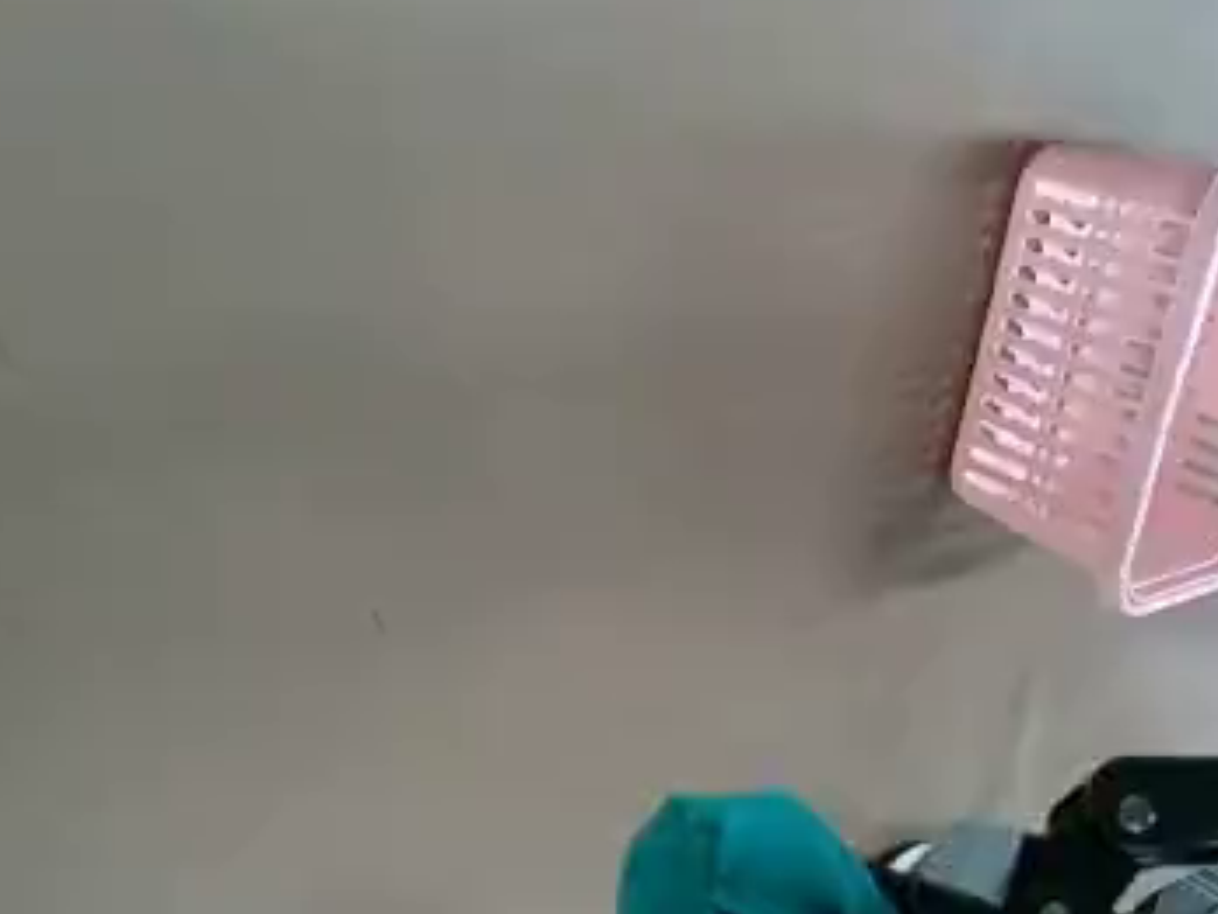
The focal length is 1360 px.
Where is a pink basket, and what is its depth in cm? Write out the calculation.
Location: (1170, 288)
Opposite edges: (1103, 581), (1203, 166)
Apparent span = sqrt((1203 - 1103)^2 + (581 - 166)^2) = 427 px
Actual span: about 23.9 cm
Depth = focal length * actual span / apparent span = 1360 * 23.9 / 427 = 76.1 cm
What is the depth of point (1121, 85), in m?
0.853
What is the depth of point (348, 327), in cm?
53.8
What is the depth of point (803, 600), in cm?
83.1
